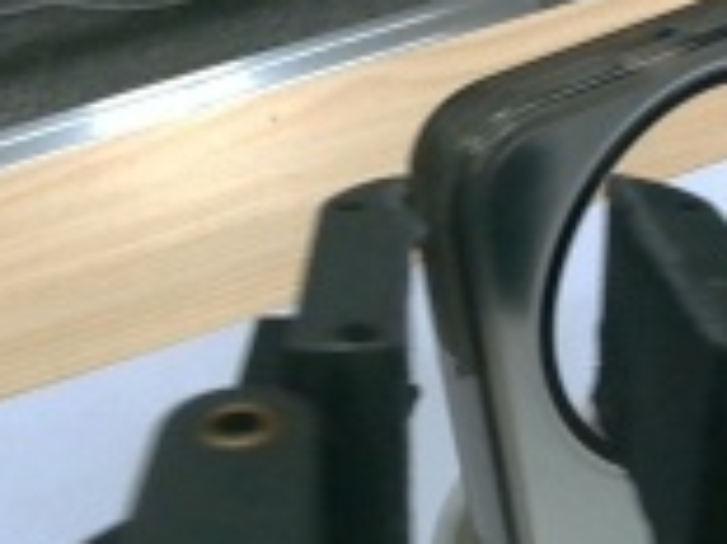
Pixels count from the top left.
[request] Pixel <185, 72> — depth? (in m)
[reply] 1.30 m from the camera.
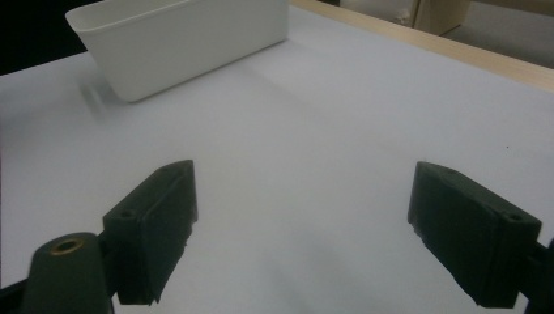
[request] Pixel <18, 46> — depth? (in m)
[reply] 0.49 m from the camera.
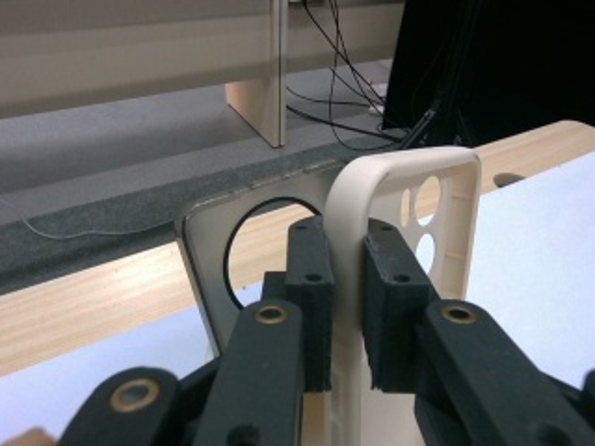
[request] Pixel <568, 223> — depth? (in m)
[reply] 0.38 m from the camera.
